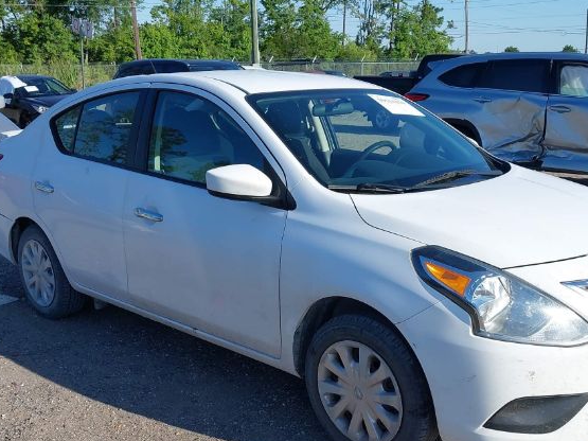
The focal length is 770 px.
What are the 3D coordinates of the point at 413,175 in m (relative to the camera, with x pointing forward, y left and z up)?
(3.86, -0.61, 0.23)

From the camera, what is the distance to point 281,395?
4046 millimetres

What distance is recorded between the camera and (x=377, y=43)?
6357 centimetres

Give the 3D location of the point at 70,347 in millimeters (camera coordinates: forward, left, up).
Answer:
(4833, 1398, -795)

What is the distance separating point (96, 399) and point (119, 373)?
0.33 m

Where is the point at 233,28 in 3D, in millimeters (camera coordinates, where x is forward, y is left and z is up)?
(56419, 4327, 13857)

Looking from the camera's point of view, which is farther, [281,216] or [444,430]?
[281,216]

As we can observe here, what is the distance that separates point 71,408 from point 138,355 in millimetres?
717

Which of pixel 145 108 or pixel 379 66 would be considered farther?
pixel 379 66

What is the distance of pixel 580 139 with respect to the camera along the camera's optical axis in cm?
902

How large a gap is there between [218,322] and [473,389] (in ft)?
4.87

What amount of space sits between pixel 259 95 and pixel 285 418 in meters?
1.67

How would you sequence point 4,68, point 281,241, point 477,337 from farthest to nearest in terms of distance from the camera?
point 4,68, point 281,241, point 477,337

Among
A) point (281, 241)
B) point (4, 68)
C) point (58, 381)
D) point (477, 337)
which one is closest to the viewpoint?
point (477, 337)

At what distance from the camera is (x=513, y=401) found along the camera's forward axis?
284 centimetres

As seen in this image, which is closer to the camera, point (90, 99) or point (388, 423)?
point (388, 423)

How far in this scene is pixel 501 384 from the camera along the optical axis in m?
2.81

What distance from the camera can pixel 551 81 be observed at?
9.40 m

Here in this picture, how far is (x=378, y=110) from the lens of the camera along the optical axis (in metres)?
4.49

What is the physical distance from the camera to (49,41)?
48751 millimetres

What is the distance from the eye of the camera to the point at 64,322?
526 centimetres

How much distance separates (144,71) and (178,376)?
1509 cm

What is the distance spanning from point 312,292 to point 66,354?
6.79ft
